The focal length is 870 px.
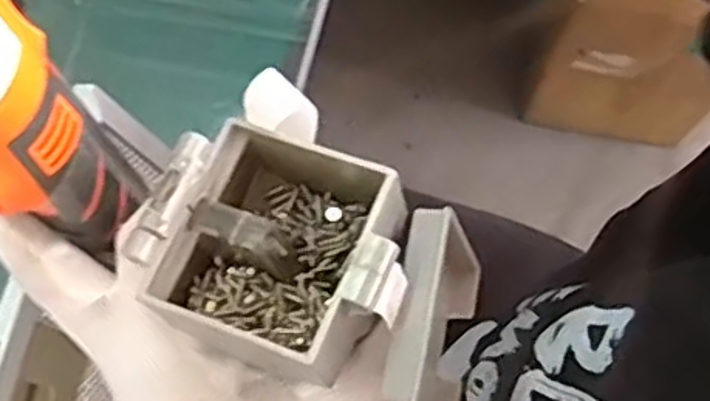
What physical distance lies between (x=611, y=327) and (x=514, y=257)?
14.08 inches

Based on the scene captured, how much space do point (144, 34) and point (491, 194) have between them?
2.575 ft

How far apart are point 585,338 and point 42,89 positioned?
21.0 cm

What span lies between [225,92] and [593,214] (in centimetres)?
77.7

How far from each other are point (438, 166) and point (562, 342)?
944 millimetres

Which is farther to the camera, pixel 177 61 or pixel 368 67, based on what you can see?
pixel 368 67

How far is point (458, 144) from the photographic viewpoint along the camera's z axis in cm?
127.6

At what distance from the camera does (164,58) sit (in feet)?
1.91

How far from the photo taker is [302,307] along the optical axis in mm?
265

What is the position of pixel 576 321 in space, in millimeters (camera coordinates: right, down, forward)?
(86, 47, 336)

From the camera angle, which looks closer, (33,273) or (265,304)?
(265,304)

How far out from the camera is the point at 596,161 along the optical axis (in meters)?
1.24

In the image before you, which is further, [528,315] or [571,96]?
[571,96]

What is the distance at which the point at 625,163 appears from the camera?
1232mm

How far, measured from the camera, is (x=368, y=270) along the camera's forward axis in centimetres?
23.8

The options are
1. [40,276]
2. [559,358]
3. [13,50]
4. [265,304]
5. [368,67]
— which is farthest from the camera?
[368,67]

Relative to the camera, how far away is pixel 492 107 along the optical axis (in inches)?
53.16

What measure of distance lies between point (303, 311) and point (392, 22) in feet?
3.62

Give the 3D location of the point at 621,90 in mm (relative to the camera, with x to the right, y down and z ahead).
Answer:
(342, -141, 1111)

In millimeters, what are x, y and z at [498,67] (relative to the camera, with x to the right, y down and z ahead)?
(221, -204, 1333)

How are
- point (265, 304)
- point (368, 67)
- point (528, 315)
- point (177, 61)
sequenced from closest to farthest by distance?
point (265, 304) < point (528, 315) < point (177, 61) < point (368, 67)

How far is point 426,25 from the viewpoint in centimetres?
132.5

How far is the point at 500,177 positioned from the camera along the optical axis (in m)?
1.27
